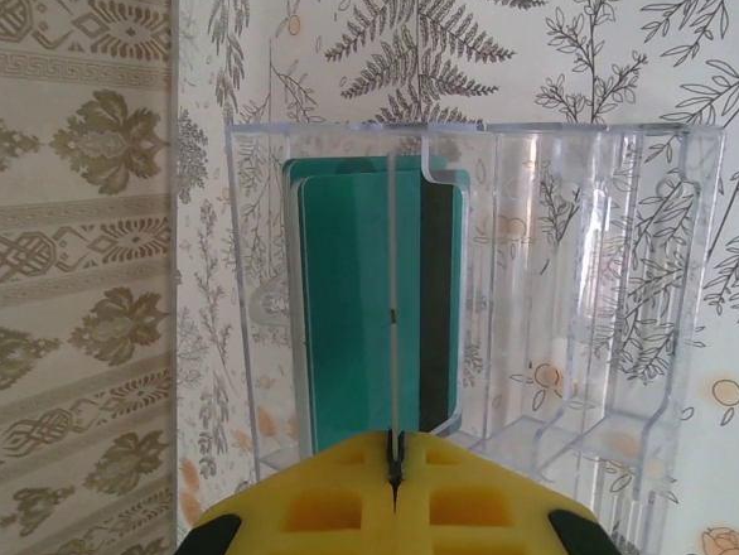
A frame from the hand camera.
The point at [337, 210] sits 12.1 cm from the camera.
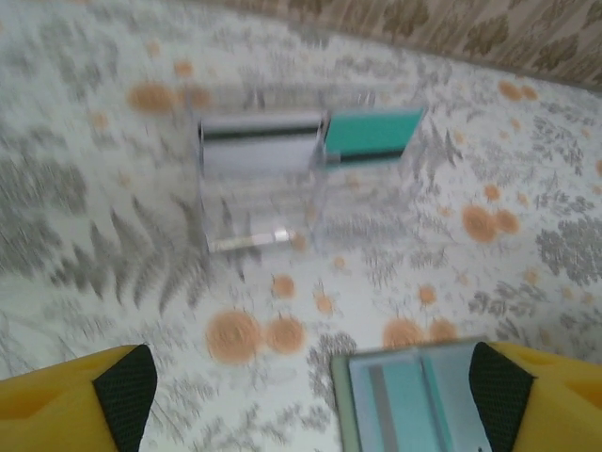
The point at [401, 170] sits 40.6 cm from the camera.
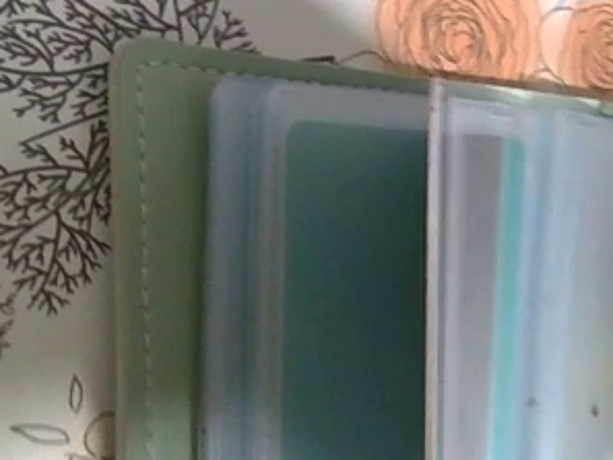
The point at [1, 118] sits 10.8 cm from the camera.
